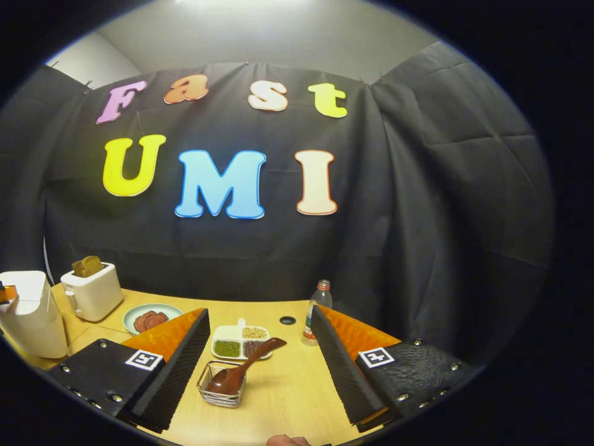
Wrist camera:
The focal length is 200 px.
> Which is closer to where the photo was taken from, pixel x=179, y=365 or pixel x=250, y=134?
pixel x=179, y=365
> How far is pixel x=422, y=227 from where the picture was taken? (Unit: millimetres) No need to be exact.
around 619 mm
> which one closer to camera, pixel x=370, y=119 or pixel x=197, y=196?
pixel x=197, y=196
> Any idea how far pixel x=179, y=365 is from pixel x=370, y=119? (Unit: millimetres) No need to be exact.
around 1145 mm
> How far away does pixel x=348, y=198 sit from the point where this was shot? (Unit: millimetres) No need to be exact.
around 854 mm
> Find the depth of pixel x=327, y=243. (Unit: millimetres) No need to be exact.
around 827 mm
